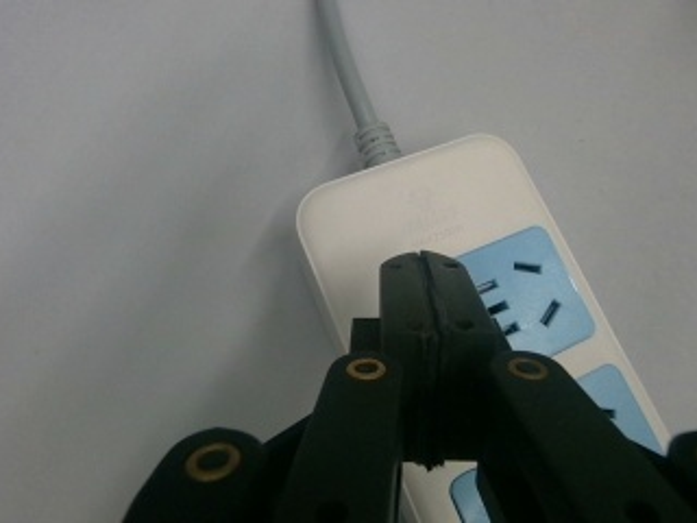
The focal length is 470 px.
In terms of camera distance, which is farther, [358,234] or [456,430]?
[358,234]

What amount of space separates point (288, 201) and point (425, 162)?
0.162 ft

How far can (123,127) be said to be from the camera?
0.165 m

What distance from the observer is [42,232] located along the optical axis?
5.99 inches

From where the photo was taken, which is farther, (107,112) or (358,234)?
(107,112)

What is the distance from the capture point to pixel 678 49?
19.4 cm

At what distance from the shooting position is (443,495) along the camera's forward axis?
0.112 m

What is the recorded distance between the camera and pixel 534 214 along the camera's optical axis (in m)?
0.134

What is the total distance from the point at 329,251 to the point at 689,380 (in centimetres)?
13.2

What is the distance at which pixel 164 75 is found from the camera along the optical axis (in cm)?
17.2

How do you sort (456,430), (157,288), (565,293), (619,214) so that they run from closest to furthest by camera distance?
(456,430), (565,293), (157,288), (619,214)

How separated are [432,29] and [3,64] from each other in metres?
0.155

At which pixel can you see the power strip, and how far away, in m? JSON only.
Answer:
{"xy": [436, 208], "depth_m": 0.133}

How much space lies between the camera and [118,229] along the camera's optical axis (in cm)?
15.4

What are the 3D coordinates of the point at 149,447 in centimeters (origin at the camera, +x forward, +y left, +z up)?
(13.7, 5.6, -5.3)

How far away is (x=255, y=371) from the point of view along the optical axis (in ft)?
0.473

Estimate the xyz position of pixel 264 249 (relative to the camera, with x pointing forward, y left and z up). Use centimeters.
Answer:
(15.5, 2.7, 0.4)

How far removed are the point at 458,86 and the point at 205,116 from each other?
0.094 metres
